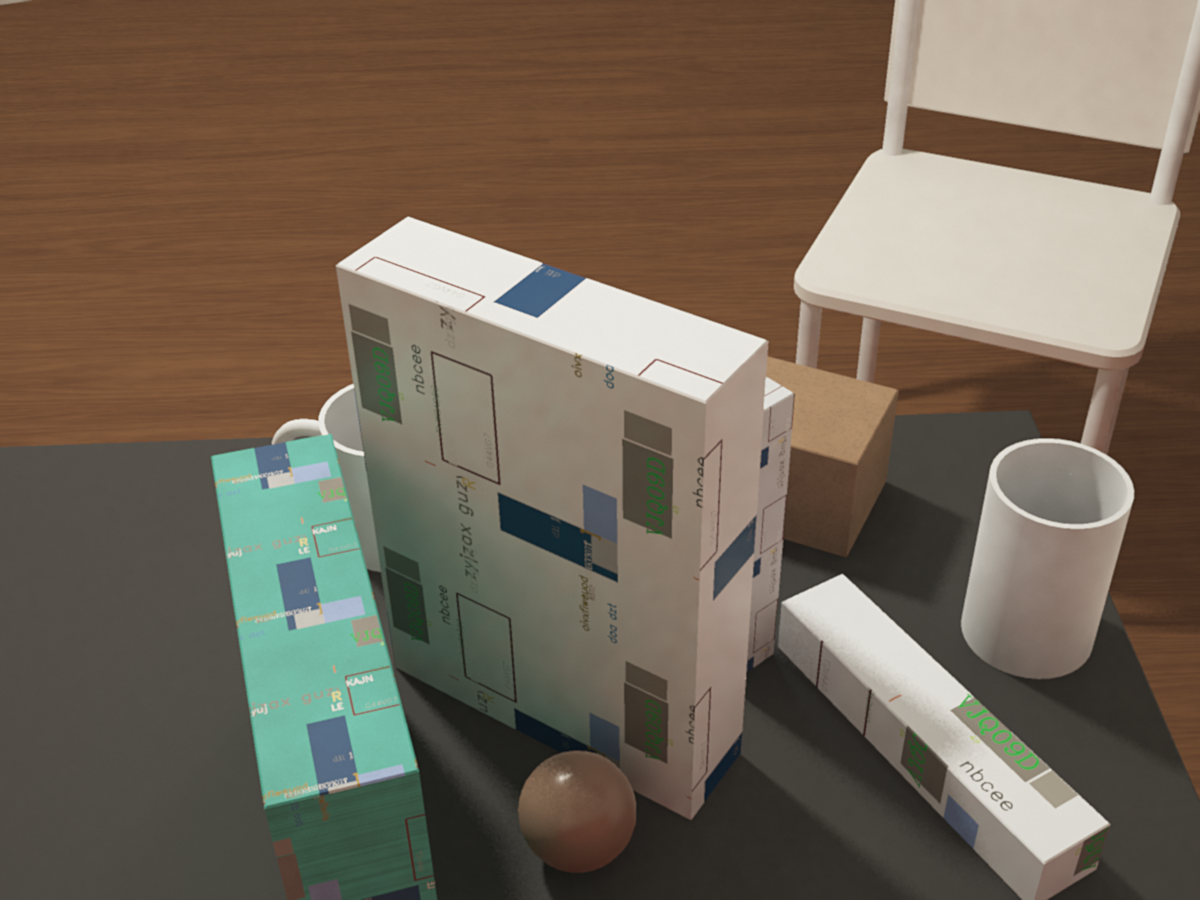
Operator: For this image, determine the depth of the box at (x=943, y=741). Give it in mm. A rough figure will do.
Robot: 736
Operator: How far is the mug at (x=1043, y=562) from me, looking through this camera in mm? A rough figure will do.
Robot: 764
Operator: I'm trying to figure out how much farther back the surface at (x=434, y=32) is than the surface at (x=1038, y=151). Any idea in mm? A rough figure will do.
Robot: 532
Operator: What's the depth of the surface at (x=640, y=433) in this frame in mm? A rough figure will do.
Robot: 612
